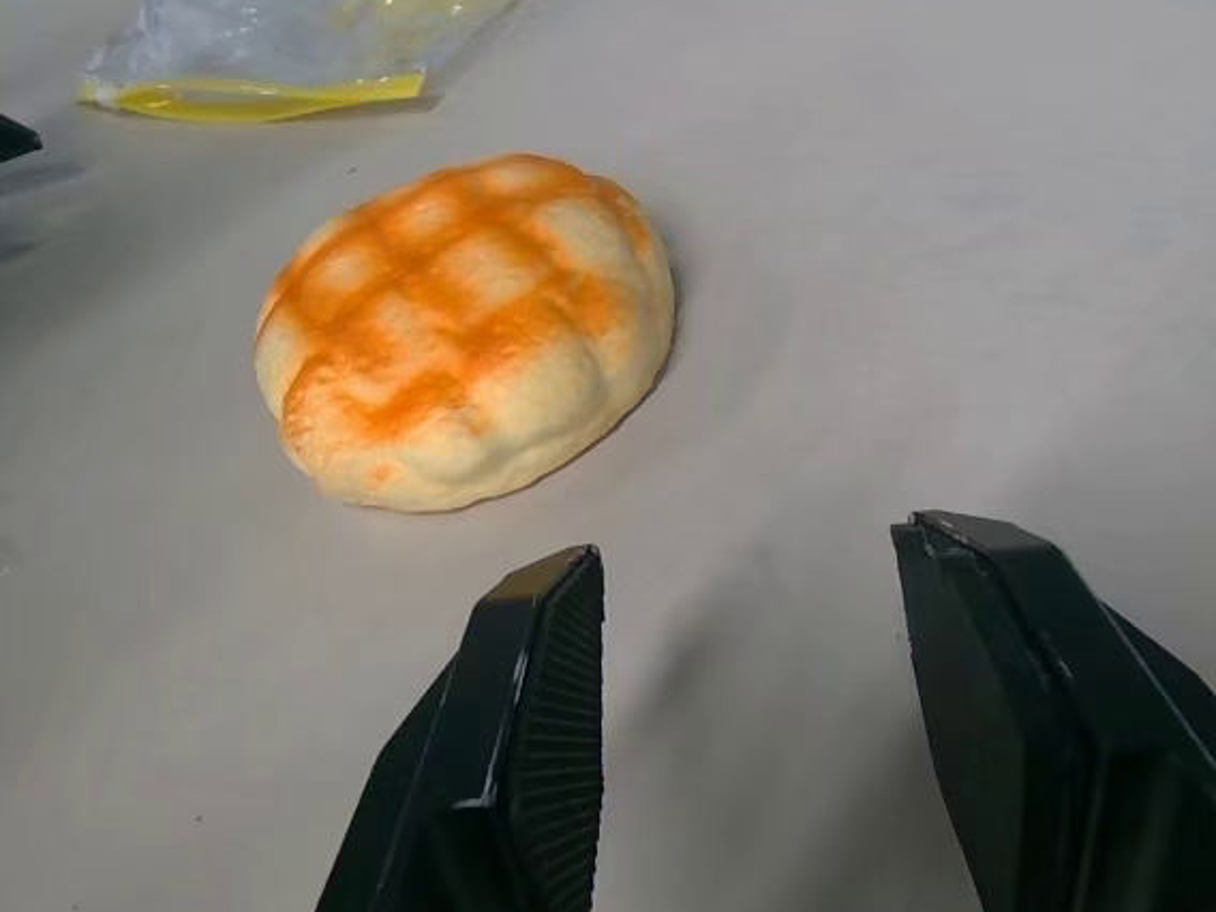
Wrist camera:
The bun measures 8.9 cm across.
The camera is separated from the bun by 16.1 cm.
